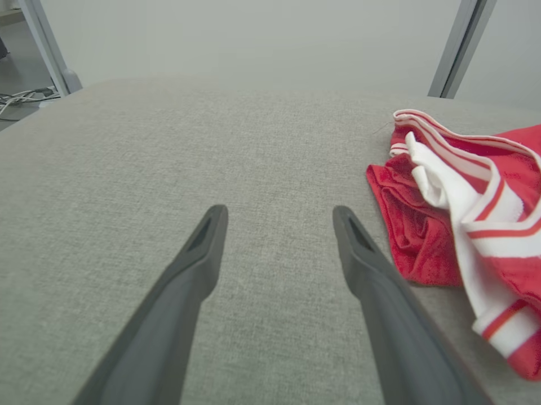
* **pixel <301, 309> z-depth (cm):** 14.2
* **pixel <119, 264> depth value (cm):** 16.5
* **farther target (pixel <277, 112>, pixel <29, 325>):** pixel <277, 112>
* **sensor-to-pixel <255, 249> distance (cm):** 16.8
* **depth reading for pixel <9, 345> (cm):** 13.8
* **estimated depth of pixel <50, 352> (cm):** 13.5
